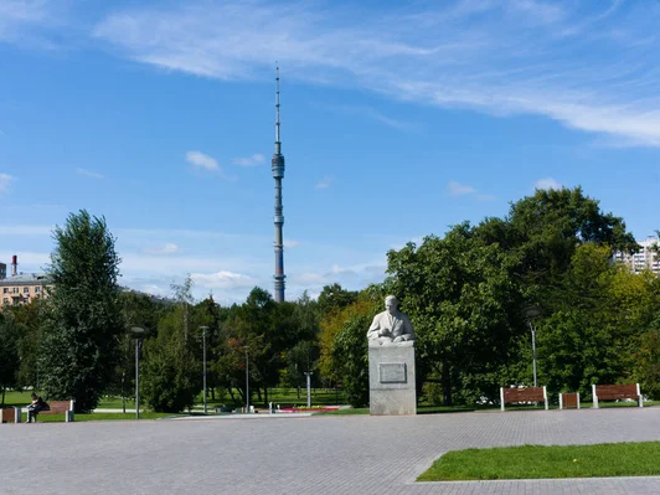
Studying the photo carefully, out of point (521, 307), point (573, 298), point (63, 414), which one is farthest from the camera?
point (573, 298)

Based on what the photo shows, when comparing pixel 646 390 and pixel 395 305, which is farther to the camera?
pixel 646 390

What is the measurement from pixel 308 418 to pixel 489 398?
65.2ft

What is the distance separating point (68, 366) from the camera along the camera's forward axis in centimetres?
3962

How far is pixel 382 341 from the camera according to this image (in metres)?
26.0

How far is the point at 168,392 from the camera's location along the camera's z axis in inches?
1448

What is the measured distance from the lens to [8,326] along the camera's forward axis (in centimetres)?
7525

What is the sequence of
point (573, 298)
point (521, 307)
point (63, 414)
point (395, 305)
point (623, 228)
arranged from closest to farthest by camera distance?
point (395, 305) → point (63, 414) → point (521, 307) → point (573, 298) → point (623, 228)

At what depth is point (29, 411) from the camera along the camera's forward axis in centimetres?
2922

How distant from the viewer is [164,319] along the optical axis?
75.6m

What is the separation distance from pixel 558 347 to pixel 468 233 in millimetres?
19202

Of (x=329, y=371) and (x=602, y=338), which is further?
(x=329, y=371)

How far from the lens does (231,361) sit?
70.9 meters

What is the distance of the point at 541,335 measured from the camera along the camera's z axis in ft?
127

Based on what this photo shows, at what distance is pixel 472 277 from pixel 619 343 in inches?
762

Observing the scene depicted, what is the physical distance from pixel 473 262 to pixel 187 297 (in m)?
41.1

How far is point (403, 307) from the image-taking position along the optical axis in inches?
1419

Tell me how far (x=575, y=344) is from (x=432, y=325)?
6999 mm

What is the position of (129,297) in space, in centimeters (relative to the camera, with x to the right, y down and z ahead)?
(-1868, 463, 7801)

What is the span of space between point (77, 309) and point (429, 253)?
1713cm

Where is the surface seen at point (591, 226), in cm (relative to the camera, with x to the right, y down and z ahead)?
(2046, -165, 6603)

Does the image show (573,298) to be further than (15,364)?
No

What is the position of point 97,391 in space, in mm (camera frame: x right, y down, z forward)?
(-11365, 7032, 40852)
